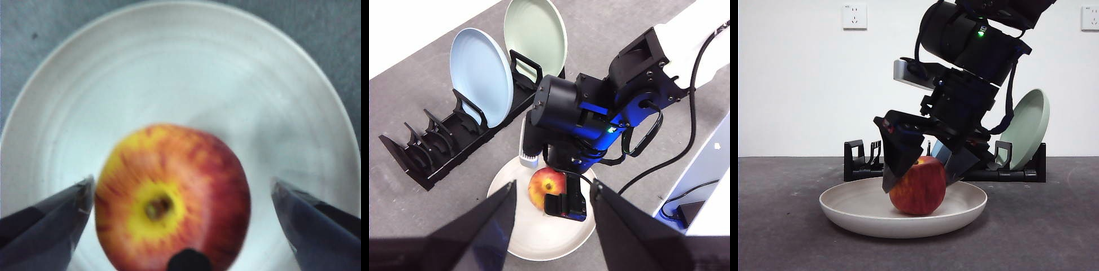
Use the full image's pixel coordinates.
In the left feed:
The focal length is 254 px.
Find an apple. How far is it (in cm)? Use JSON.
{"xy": [172, 195], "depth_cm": 9.6}
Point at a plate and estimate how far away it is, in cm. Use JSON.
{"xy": [197, 73], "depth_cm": 17.0}
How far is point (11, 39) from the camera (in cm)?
19.2
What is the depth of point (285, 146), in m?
0.157
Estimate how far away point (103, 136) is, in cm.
17.2
